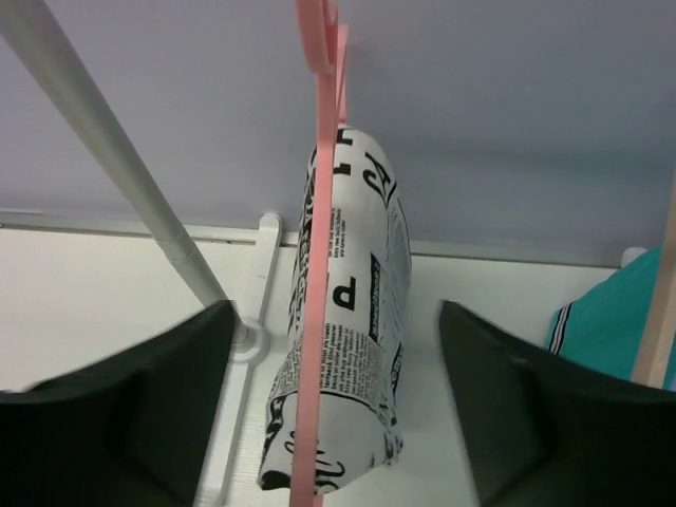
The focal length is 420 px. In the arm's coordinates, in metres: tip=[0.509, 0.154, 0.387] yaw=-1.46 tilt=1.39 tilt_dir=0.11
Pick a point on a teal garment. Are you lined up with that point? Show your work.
Teal garment: at (597, 330)
Spot straight below the gripper: (347, 439)
Error right in the picture ~ 0.252 m
Error up in the picture ~ 0.085 m
Picture right, in the arm's axes = (cos(yaw), sin(yaw)) = (cos(-1.46), sin(-1.46)) = (0.111, -0.994)
Picture up, in the arm's axes = (-sin(yaw), cos(yaw)) = (0.994, 0.111)
Move = error right * picture right + error up * picture up = 0.252 * (0.111, -0.994) + 0.085 * (0.994, 0.111) = (0.112, -0.241) m
New position = tip + move = (0.509, 0.154) + (0.112, -0.241) = (0.621, -0.087) m
Length of the move = sqrt(0.112**2 + (-0.241)**2) = 0.266 m
Lined up (within 0.02 m)? 0.266 >= 0.02, so no
